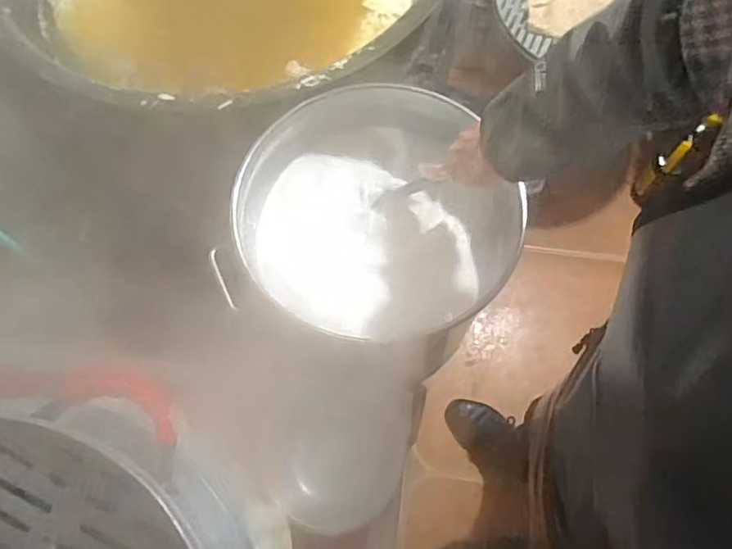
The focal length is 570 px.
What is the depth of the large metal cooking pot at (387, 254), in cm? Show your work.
Edges: (230, 214), (527, 214)
True size ≈ 40.5 cm
Size in pixels = 527 - 230 = 297 px
Depth = focal length · true size / size in pixels = 570 · 40.5 / 297 = 77.7 cm
